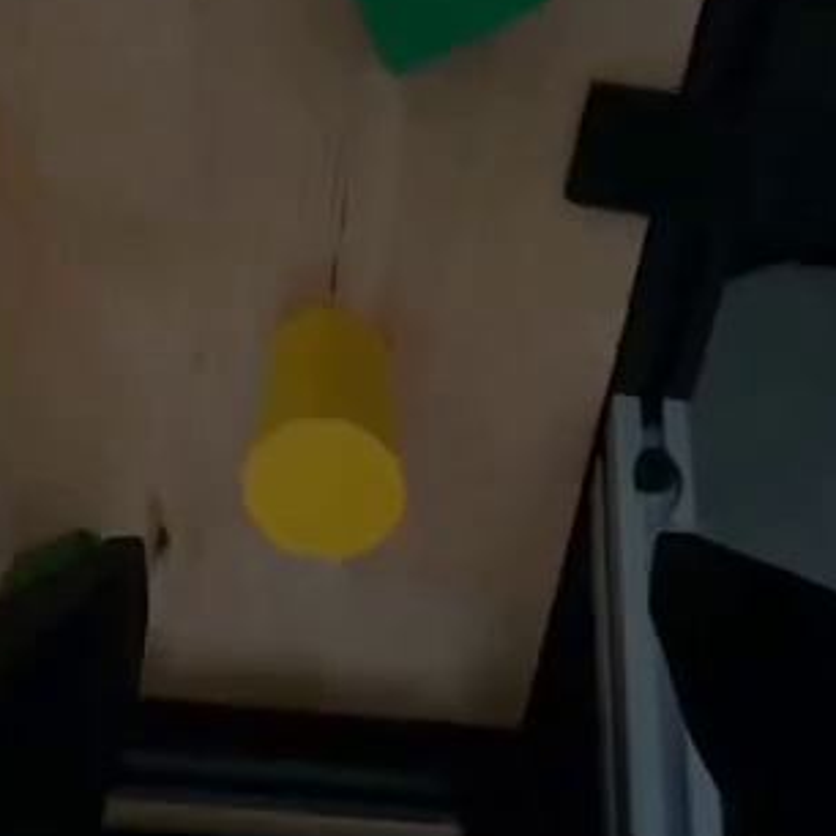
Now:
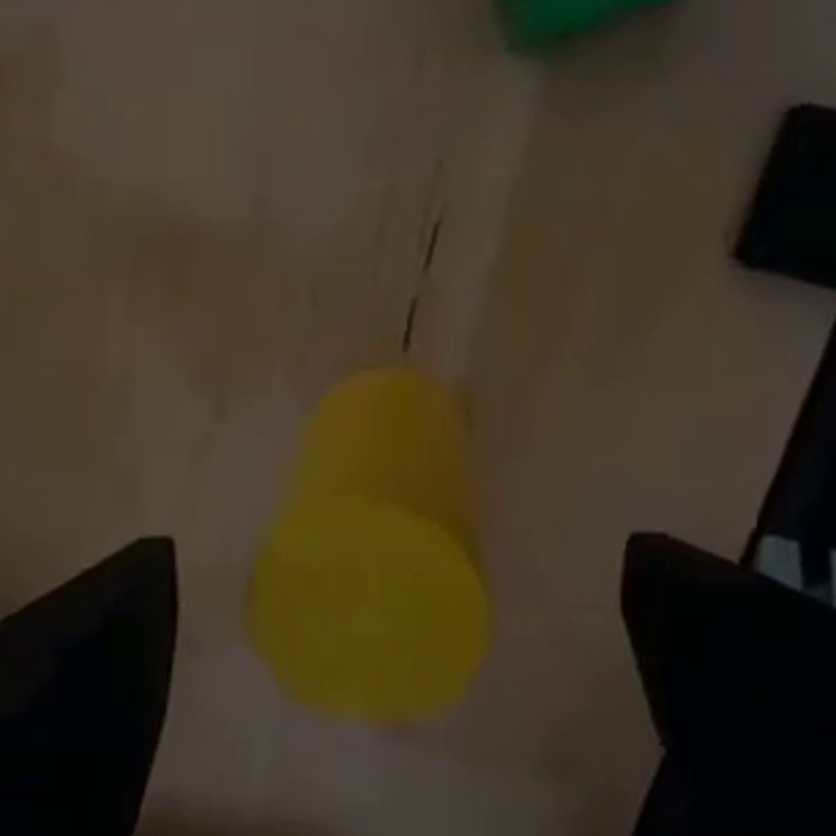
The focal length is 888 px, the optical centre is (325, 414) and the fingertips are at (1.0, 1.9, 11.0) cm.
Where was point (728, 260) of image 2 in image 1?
[562, 201]
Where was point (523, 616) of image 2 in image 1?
[442, 477]
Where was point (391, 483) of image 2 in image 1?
[331, 405]
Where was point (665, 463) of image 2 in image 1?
[535, 352]
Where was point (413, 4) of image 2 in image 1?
[303, 37]
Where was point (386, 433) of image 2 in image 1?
[324, 367]
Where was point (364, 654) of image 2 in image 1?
[325, 518]
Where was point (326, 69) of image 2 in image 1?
[243, 93]
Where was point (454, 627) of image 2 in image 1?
[381, 492]
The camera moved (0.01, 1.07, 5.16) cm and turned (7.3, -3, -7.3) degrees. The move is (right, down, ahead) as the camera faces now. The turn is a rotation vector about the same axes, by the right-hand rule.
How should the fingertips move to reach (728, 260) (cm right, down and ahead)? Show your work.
Match in image 1: (562, 201)
Lens distortion: small
Corrected for the turn = (562, 201) rotated by (-7.3, 3, 7.3) degrees = (625, 349)
Parallax in x = 625 − 728 = -103 px
Pixels from centre = 625 − 325 = 300 px
Depth = (focal length × move right − pixels from centre × move ahead) ÷ parallax = (888 × 0.01 − 300 × 5.16) ÷ (-103) = (8.88 − 1548) ÷ (-103) = -1539.12 ÷ (-103) = 14.9 cm
Right of the camera = (x − centre x) × depth ÷ focal length = (728 − 325) × 14.9 ÷ 888 = 6.8 cm
Down from the camera = (y − centre y) × depth ÷ focal length = (260 − 414) × 14.9 ÷ 888 = -2.6 cm
From the fingertips = (right, down, depth) − fingertips = (6.8, -2.6, 14.9) − (1.0, 1.9, 11.0) = (5.8, -4.5, 3.9) cm
If I closed now, would that point be between the fingertips? no
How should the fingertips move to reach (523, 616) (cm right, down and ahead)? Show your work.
Match in image 1: (442, 477)
Lens distortion: small
Corrected for the turn = (442, 477) rotated by (-7.3, 3, 7.3) degrees = (476, 611)
Parallax in x = 476 − 523 = -47 px
Pixels from centre = 476 − 325 = 151 px
Depth = (focal length × move right − pixels from centre × move ahead) ÷ parallax = (888 × 0.01 − 151 × 5.16) ÷ (-47) = (8.88 − 779.16) ÷ (-47) = -770.28 ÷ (-47) = 16.4 cm
Right of the camera = (x − centre x) × depth ÷ focal length = (523 − 325) × 16.4 ÷ 888 = 3.7 cm
Down from the camera = (y − centre y) × depth ÷ focal length = (616 − 414) × 16.4 ÷ 888 = 3.7 cm
From the fingertips = (right, down, depth) − fingertips = (3.7, 3.7, 16.4) − (1.0, 1.9, 11.0) = (2.7, 1.8, 5.4) cm
If I closed now, would that point be between the fingertips? no
